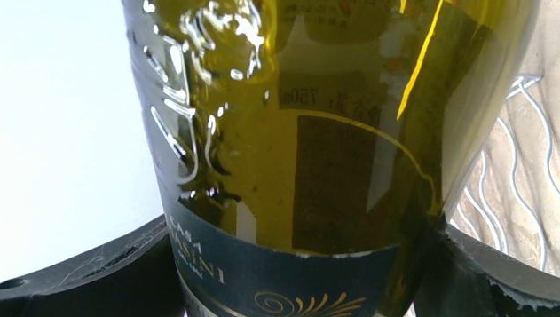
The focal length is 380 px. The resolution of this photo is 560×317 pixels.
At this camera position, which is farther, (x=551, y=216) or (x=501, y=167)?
(x=501, y=167)

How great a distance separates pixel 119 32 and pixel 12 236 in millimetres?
325

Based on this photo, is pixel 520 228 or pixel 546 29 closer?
pixel 546 29

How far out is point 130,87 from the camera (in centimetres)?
57.2

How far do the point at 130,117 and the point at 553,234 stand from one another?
21.67 inches

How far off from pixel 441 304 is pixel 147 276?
0.259 feet

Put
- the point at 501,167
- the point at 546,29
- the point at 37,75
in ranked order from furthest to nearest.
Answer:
1. the point at 37,75
2. the point at 501,167
3. the point at 546,29

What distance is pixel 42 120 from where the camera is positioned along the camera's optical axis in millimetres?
555

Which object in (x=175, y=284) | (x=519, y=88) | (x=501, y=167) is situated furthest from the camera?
(x=501, y=167)

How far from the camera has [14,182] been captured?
1.852ft

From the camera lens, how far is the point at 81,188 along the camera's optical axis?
0.589m

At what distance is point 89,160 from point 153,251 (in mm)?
533

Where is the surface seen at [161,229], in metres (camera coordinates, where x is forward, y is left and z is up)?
(0.117, 0.034, -0.021)

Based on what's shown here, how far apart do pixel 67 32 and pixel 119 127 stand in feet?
0.462

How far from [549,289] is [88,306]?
0.087 m

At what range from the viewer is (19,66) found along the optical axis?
532 mm

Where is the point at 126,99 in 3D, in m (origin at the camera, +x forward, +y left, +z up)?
(0.575, 0.219, 0.085)

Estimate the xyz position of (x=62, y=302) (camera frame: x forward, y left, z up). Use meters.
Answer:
(0.071, 0.038, -0.025)

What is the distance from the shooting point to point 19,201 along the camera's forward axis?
0.572 m

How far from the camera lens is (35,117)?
55.1 centimetres

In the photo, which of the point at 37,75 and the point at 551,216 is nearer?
the point at 551,216

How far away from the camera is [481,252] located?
0.090 m

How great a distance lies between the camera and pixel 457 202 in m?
0.435
